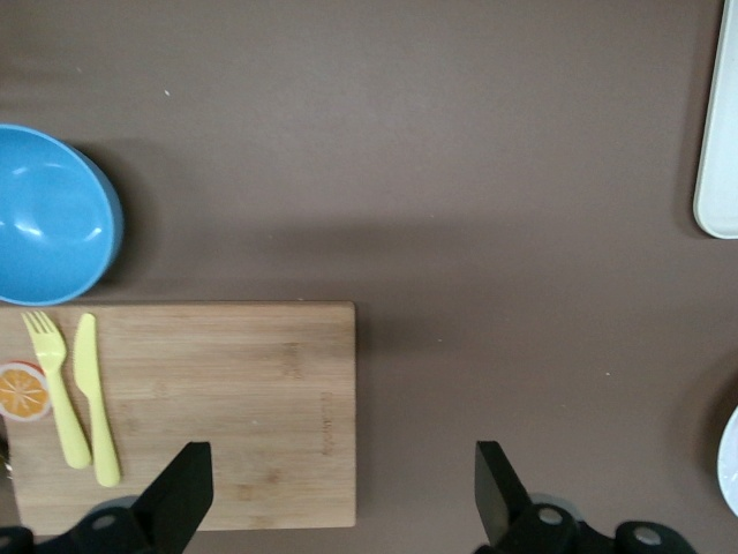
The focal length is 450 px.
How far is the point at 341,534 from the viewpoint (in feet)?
1.538

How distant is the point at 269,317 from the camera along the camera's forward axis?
398mm

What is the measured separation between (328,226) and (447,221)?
0.349 ft

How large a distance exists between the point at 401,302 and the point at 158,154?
245mm

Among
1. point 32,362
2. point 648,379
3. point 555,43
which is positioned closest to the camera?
point 555,43

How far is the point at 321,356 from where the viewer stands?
1.343 ft

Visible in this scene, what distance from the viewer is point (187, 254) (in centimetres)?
39.3

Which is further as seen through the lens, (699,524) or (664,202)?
(699,524)

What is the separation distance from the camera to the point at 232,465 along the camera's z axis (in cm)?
43.3

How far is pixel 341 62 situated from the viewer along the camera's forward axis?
363mm

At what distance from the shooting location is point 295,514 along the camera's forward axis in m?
0.451

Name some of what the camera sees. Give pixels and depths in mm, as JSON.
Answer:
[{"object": "yellow knife", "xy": [95, 398], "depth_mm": 405}, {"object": "yellow fork", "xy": [52, 387], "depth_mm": 395}, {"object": "blue bowl", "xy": [46, 214], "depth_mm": 365}, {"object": "board", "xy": [254, 403], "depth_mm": 418}, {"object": "orange-slice disc", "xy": [23, 390], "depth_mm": 399}]

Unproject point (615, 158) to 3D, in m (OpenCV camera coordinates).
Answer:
(0.214, -0.109, 0.392)

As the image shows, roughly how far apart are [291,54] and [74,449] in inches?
15.95

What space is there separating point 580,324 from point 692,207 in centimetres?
14.6

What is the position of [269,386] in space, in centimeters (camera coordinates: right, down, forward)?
(-9.6, 9.7, 41.4)

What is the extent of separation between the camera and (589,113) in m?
0.382

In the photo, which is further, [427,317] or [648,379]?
[648,379]
